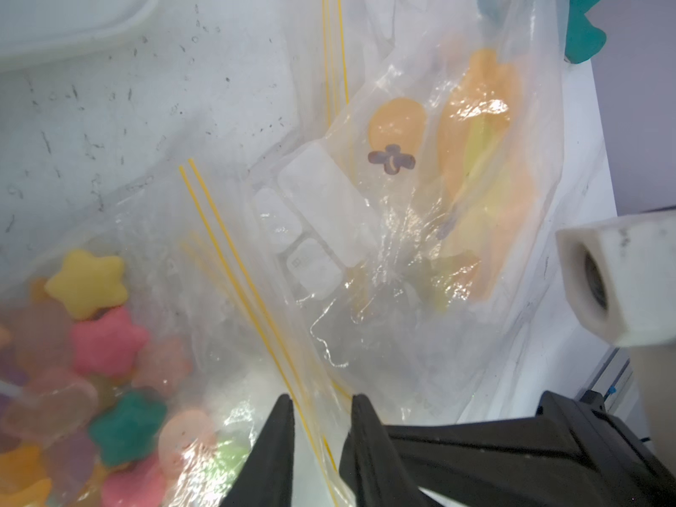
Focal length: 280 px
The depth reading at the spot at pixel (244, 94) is 135 mm.
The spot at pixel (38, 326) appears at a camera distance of 96 mm.
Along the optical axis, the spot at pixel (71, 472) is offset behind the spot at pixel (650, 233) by 25 mm.
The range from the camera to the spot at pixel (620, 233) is 75 mm.
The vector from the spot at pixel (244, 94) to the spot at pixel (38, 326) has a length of 119 mm.
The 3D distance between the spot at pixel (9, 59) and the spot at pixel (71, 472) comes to 135 mm.
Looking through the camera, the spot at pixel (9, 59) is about 92 mm away.
